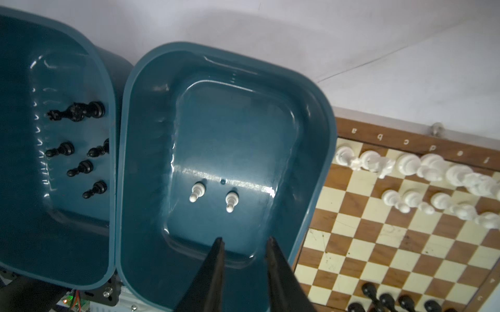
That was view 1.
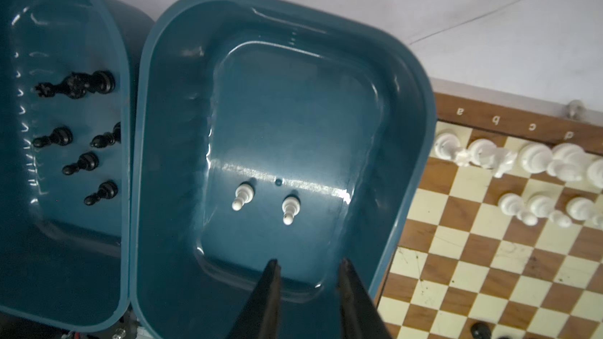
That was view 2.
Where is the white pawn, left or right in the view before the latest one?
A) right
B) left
A) right
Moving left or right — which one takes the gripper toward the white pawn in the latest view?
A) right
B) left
A) right
